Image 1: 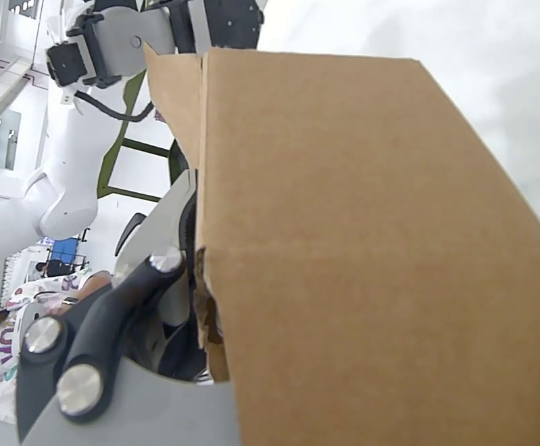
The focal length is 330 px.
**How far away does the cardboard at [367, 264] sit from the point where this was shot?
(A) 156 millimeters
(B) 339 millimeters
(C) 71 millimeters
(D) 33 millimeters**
C

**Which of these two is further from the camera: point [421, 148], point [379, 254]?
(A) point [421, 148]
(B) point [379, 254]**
A

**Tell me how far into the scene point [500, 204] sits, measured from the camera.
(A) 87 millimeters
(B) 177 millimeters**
A

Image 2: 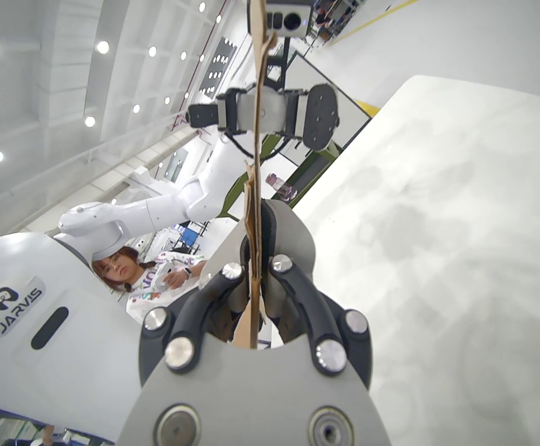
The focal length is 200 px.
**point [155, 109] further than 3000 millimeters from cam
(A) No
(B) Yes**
B

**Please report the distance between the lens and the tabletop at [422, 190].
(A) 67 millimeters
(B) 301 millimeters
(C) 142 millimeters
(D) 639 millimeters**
B

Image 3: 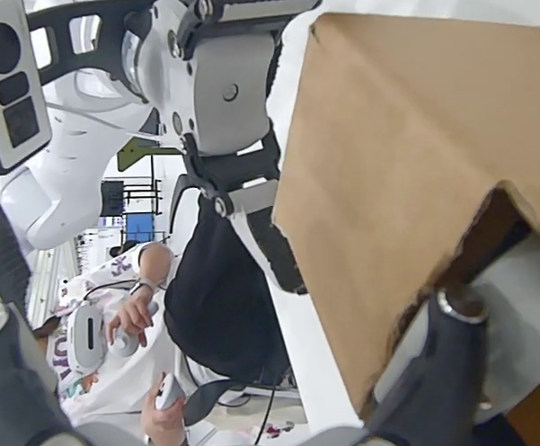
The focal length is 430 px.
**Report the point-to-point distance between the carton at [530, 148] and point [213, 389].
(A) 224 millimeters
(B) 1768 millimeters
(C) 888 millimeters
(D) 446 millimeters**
C

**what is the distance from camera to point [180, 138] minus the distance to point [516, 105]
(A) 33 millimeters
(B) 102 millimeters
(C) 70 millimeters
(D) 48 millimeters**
B

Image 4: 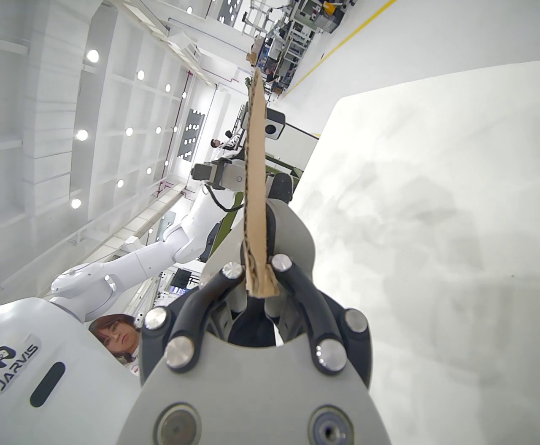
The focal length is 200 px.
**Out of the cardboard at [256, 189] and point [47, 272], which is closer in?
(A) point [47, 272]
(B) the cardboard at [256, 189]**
B

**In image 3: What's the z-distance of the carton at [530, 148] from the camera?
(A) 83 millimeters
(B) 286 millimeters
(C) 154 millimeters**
A

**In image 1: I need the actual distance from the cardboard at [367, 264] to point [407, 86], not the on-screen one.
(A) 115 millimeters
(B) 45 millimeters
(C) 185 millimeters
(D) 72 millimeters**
D

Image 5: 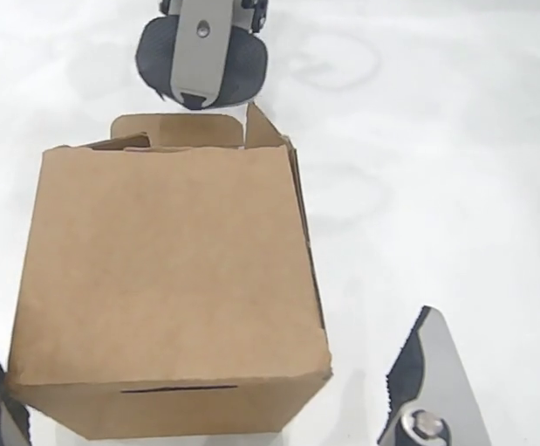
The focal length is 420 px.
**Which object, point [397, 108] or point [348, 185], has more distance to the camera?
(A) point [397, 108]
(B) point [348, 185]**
A

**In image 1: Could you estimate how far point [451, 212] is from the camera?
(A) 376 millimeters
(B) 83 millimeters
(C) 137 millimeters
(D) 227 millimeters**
B

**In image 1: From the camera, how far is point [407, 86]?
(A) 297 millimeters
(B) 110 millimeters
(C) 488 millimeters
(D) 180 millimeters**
B

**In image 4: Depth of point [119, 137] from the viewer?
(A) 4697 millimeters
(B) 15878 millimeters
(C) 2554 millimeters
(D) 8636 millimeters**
A

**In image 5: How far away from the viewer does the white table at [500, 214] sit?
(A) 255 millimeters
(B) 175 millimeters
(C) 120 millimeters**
A

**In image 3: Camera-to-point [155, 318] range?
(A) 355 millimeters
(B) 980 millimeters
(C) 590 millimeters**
B

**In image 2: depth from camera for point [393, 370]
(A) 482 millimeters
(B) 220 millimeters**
B

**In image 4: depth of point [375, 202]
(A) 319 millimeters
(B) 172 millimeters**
A

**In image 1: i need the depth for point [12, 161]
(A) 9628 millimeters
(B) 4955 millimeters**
B

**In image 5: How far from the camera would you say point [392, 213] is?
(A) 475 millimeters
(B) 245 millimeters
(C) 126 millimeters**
B

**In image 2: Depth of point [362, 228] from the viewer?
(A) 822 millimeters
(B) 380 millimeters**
B

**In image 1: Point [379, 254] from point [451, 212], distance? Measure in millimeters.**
24 millimeters

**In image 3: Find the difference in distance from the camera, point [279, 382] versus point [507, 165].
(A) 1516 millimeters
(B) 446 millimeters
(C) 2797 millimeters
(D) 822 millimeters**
D

